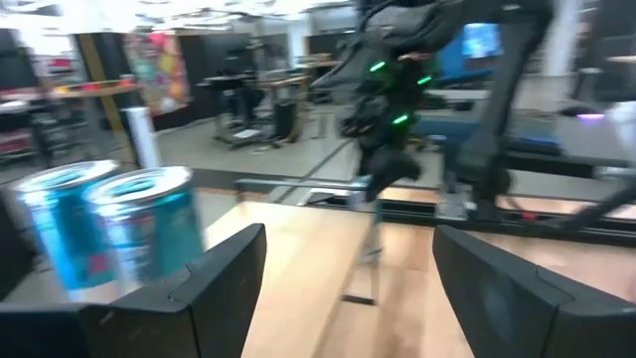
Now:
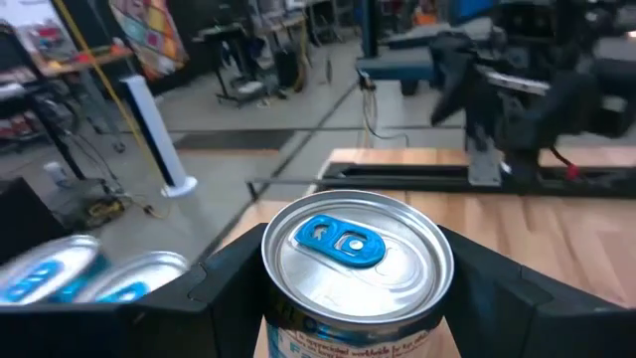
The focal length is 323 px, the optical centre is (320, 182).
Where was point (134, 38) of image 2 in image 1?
[144, 76]
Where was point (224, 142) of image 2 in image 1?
[213, 181]
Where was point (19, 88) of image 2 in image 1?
[20, 105]
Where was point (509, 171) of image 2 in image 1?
[474, 208]
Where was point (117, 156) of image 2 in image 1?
hidden
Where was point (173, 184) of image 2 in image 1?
hidden
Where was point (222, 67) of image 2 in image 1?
[221, 112]
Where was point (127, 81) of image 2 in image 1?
[127, 110]
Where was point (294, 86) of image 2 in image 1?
[288, 137]
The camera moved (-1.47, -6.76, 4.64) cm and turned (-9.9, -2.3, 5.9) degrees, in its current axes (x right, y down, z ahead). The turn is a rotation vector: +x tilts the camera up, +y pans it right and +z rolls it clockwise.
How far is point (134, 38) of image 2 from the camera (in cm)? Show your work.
Match in image 1: (144, 76)
Lens distortion: small
Without the rotation = (144, 76) rotated by (9.9, 2.3, -5.9) degrees = (136, 33)
Disparity in y = 33 - 38 = -5 px, too small to triangulate
Depth by eye: about 470.3 cm
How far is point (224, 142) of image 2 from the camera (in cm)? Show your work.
Match in image 1: (213, 181)
Lens distortion: small
Without the rotation = (213, 181) rotated by (9.9, 2.3, -5.9) degrees = (224, 136)
Disparity in y = 136 - 142 = -6 px, too small to triangulate
Depth by eye: about 332.2 cm
